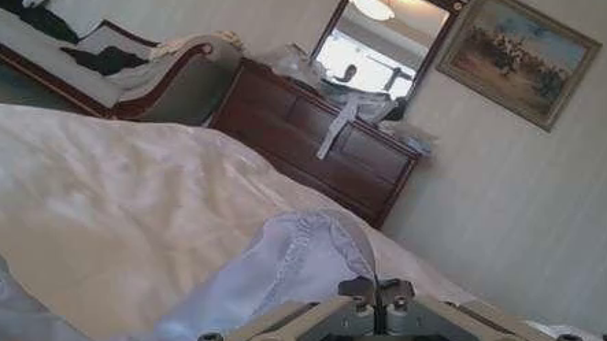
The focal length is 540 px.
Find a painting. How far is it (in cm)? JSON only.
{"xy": [510, 52], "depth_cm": 334.7}
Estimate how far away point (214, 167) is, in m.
1.19
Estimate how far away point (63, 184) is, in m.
0.63
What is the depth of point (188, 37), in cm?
292.8
